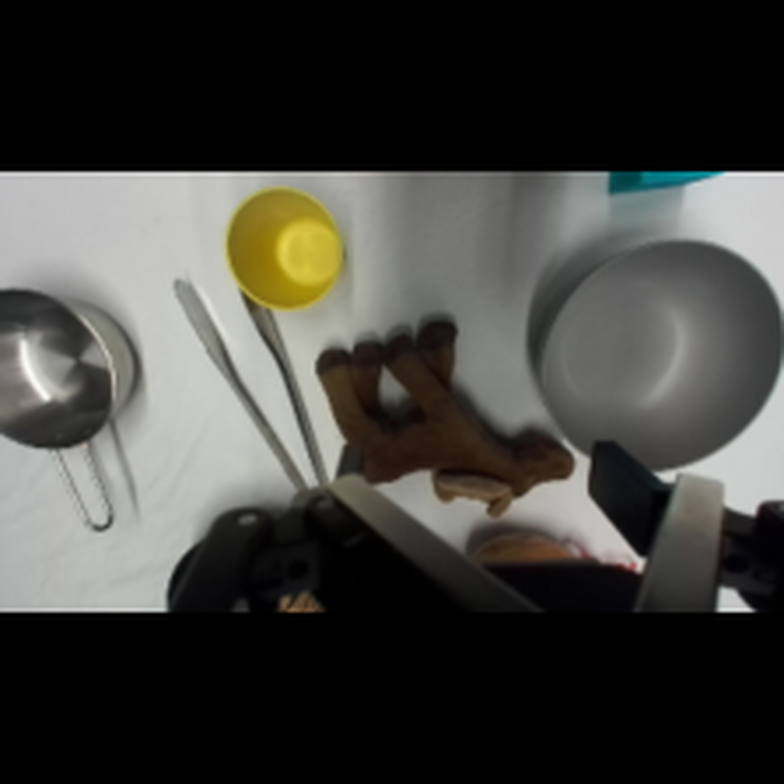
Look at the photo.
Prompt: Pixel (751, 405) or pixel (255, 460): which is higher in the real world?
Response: Pixel (751, 405).

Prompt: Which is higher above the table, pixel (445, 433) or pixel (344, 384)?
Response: Pixel (445, 433).

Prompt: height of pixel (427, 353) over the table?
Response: 2.1cm.

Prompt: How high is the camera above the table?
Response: 36.9cm.

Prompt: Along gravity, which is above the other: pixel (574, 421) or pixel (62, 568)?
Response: Pixel (574, 421).

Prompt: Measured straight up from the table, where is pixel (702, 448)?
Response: 4.4cm.

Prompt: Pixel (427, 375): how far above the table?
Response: 2.8cm.

